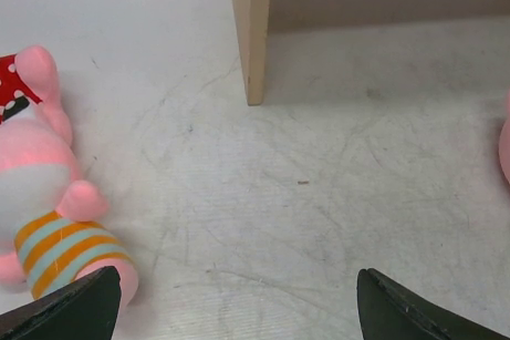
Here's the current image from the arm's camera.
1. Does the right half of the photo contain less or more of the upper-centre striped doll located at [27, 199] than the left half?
Less
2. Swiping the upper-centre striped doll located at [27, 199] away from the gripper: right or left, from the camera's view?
Left
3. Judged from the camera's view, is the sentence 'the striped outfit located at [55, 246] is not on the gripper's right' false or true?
True
